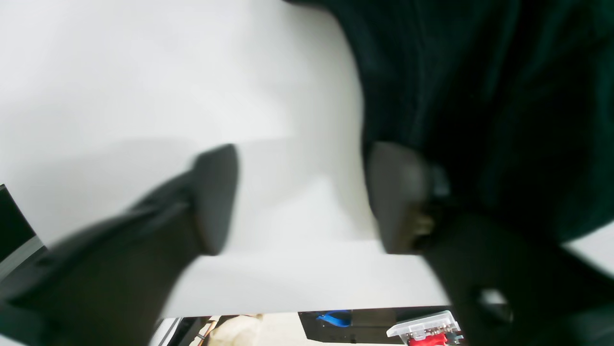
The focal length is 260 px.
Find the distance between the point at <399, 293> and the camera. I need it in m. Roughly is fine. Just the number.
0.18
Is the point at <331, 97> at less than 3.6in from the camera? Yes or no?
no
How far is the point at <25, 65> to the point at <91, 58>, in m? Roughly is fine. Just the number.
0.06
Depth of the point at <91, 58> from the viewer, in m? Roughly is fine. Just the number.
0.15
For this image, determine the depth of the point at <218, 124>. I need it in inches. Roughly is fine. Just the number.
6
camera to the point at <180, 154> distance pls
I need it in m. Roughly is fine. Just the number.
0.17
